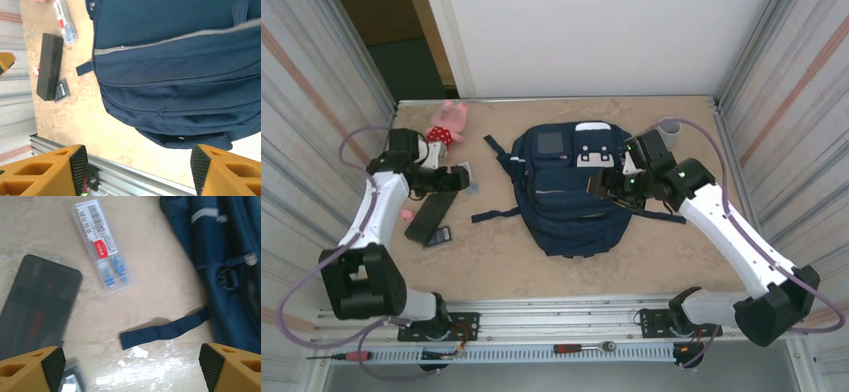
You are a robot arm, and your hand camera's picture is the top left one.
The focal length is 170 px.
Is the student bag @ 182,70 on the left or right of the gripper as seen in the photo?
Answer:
right
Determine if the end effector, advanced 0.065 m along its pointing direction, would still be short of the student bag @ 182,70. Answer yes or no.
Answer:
yes
